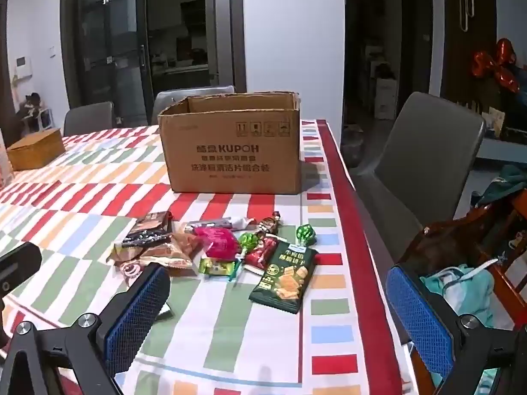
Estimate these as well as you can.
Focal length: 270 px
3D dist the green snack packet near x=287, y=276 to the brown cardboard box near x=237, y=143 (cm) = 22.2
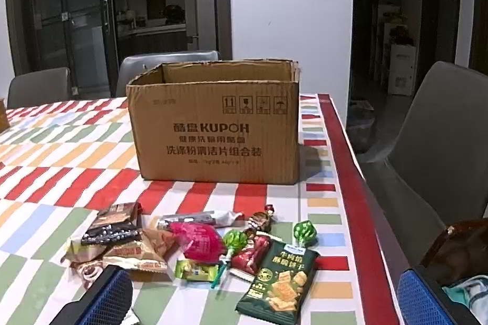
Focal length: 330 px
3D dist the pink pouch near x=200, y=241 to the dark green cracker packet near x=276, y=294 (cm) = 9.0
